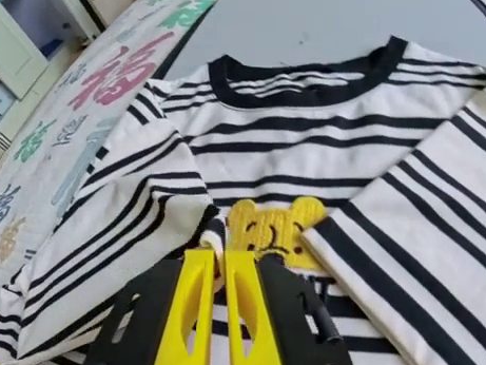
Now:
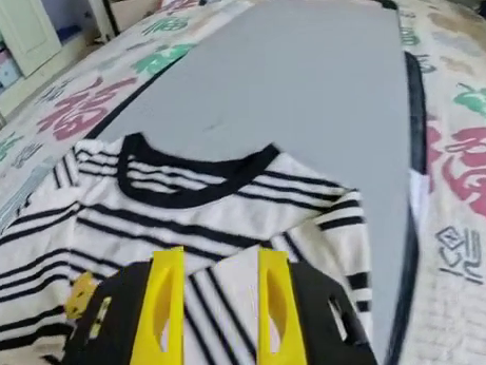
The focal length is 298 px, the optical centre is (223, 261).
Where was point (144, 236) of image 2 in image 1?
[308, 139]
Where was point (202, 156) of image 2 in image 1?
[317, 61]
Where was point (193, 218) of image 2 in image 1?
[358, 110]
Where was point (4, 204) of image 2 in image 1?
[62, 181]
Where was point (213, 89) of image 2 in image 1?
[278, 13]
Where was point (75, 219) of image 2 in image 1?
[188, 148]
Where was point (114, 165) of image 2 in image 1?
[209, 91]
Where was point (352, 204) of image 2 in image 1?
out of view
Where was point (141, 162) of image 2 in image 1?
[245, 81]
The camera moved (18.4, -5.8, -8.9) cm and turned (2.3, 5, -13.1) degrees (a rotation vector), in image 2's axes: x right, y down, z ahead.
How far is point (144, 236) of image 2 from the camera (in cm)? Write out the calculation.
Match in image 1: (308, 139)
Lens distortion: too large to triangulate
Estimated depth ~ 37.5 cm
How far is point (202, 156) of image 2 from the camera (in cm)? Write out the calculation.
Match in image 1: (317, 61)
Lens distortion: too large to triangulate
Estimated depth ~ 44.2 cm
